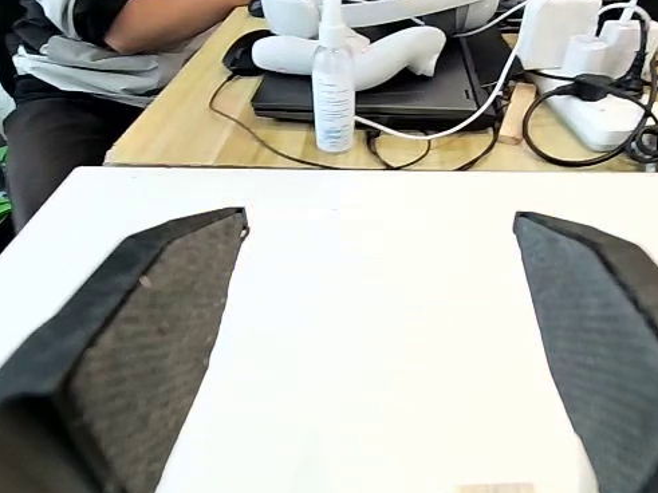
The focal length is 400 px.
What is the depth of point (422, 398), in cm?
23.2
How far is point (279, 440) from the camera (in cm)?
21.6
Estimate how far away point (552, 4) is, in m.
0.434
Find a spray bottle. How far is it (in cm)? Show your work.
Position in the image: (334, 78)
Endpoints: (311, 76), (352, 74)
Span in pixels = √((352 − 311)² + (76 − 74)²) = 41 px
Physical span ≈ 3.8 cm
Depth = focal length × physical span ÷ span in pixels = 400 × 3.8 ÷ 41 = 37.1 cm
